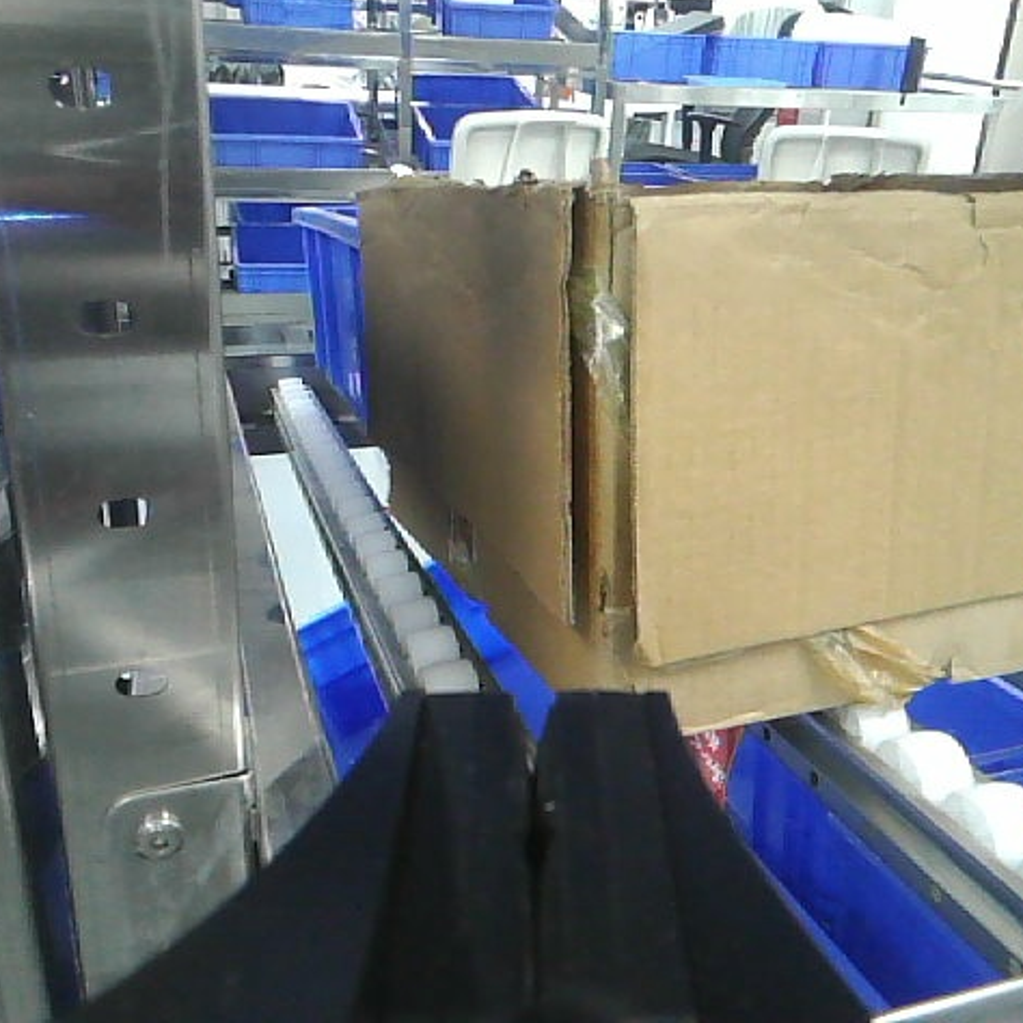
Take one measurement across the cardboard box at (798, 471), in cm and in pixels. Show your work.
Actual span ~ 18.4 cm
Edges: (794, 187), (802, 709)
Span in pixels = sqrt((802 - 794)**2 + (709 - 187)**2) = 522 px
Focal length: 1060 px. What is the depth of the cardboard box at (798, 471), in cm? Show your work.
Distance from the camera = focal length * actual span / span in pixels = 1060 * 18.4 / 522 = 37.4 cm
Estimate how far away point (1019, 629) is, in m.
0.407
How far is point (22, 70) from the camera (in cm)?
22.5
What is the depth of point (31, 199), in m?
0.235
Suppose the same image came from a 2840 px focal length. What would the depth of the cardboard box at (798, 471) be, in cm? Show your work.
Distance from the camera = focal length * actual span / span in pixels = 2840 * 18.4 / 522 = 100.1 cm
